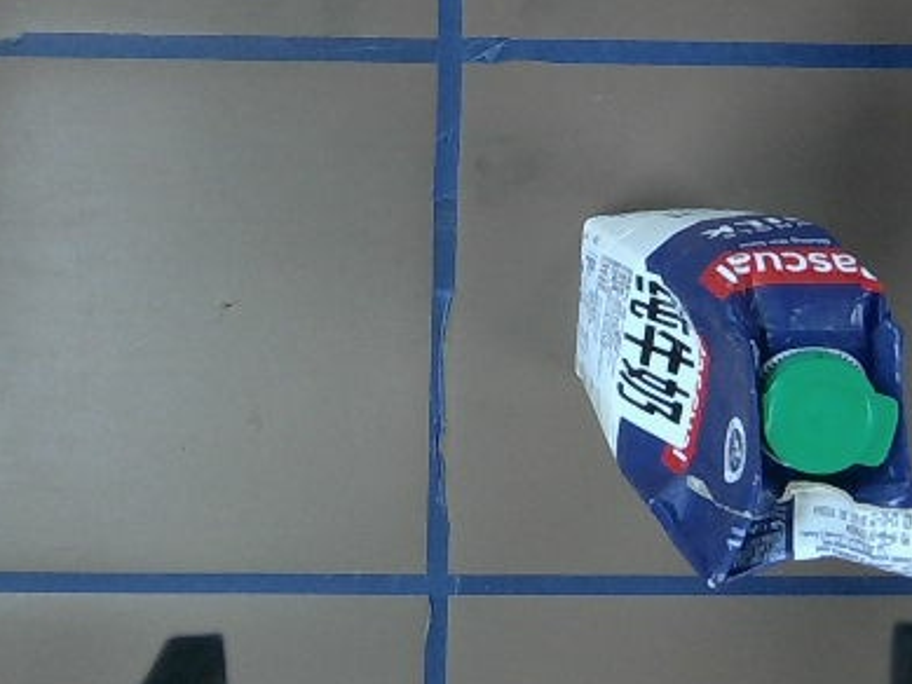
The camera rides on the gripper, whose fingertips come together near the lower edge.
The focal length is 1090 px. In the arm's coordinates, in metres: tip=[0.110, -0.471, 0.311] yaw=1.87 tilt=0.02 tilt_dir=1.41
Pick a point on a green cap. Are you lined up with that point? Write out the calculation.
Green cap: at (828, 425)
Where the gripper would land: (485, 306)
Gap right in the image: about 0.083 m
Gap up in the image: about -0.002 m
Image right, in the arm's axes = (cos(yaw), sin(yaw)) = (cos(1.87), sin(1.87)) = (-0.295, 0.956)
Image up, in the arm's axes = (-sin(yaw), cos(yaw)) = (-0.956, -0.295)
Move = gap right * image right + gap up * image up = 0.083 * (-0.295, 0.956) + (-0.002) * (-0.956, -0.295) = (-0.023, 0.080) m
Goal = tip + move = (0.110, -0.471) + (-0.023, 0.080) = (0.087, -0.391) m
Length of the move = sqrt((-0.023)^2 + 0.080^2) = 0.083 m
Lined up (within 0.02 m)? 0.083 >= 0.02, so no
